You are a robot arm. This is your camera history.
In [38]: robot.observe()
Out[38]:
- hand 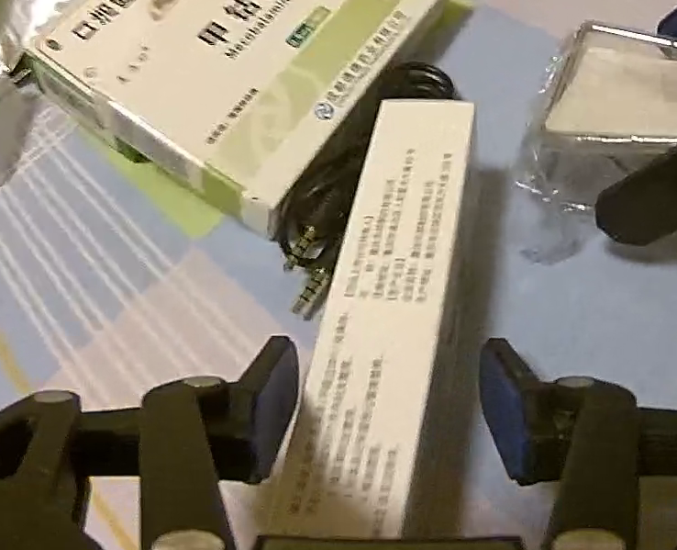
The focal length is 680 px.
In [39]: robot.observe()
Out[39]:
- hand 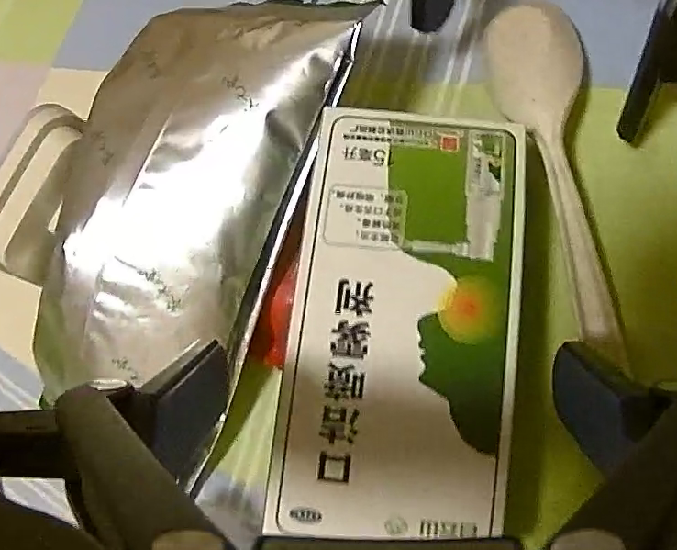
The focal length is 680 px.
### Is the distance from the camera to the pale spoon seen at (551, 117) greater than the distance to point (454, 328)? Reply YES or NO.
YES

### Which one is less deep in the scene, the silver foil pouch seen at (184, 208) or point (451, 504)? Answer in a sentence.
Looking at the silver foil pouch seen at (184, 208) and point (451, 504), the camera sits closer to point (451, 504).

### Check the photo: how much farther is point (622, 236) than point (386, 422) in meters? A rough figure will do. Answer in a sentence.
How much farther point (622, 236) is than point (386, 422) from the camera: 0.02 meters.

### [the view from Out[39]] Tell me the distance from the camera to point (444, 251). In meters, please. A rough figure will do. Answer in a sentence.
The estimated depth of point (444, 251) from the camera is 0.15 meters.

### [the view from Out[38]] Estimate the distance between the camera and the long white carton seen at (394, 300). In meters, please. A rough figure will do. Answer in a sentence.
From the lens, the long white carton seen at (394, 300) is about 0.14 meters away.

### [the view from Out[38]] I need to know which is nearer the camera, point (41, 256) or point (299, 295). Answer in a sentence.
For point (41, 256) versus point (299, 295), closer to the camera is point (299, 295).

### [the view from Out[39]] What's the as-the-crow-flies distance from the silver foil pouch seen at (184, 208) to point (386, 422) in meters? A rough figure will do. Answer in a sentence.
The Euclidean distance from the silver foil pouch seen at (184, 208) to point (386, 422) measures 0.08 meters.

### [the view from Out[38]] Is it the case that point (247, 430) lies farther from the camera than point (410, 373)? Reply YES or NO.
NO

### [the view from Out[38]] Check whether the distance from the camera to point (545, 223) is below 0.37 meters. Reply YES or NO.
YES

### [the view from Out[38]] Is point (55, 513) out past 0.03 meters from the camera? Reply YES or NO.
YES

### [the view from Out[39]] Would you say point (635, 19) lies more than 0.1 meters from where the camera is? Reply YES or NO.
YES

